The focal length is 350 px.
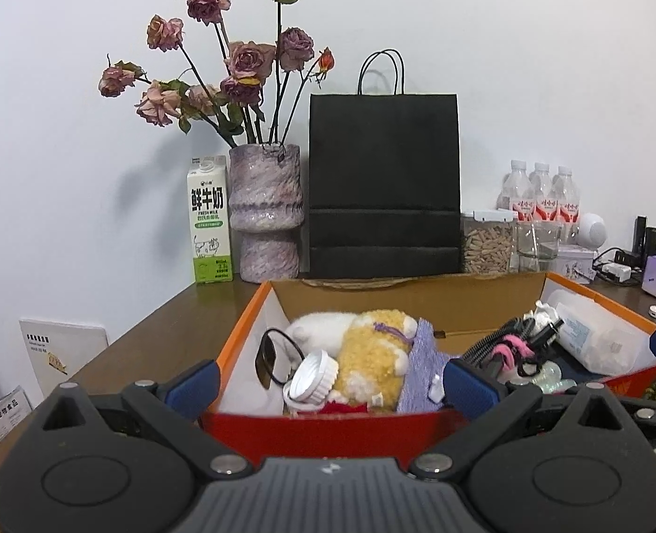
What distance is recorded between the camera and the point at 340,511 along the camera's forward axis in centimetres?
4.6

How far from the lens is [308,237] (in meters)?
0.642

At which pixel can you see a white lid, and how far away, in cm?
[312,376], 23.1 cm

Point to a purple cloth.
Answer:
(422, 369)

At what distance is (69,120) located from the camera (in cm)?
65.9

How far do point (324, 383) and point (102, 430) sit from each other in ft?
0.589

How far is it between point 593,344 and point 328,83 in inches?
24.39

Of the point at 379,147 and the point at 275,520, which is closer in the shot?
the point at 275,520

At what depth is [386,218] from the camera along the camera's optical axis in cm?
56.3

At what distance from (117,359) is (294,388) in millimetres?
228

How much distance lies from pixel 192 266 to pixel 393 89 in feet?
1.819

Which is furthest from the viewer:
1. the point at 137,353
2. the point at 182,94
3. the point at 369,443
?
the point at 182,94

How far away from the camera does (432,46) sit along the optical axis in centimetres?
58.5

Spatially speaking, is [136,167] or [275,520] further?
[136,167]

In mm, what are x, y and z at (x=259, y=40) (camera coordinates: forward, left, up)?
(603, 142, 466)

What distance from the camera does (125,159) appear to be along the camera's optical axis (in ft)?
2.223

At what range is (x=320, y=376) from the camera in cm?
23.0

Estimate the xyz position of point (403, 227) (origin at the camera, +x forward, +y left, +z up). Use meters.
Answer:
(0.563, -0.124, 0.064)

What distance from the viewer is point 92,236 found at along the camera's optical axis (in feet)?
2.374
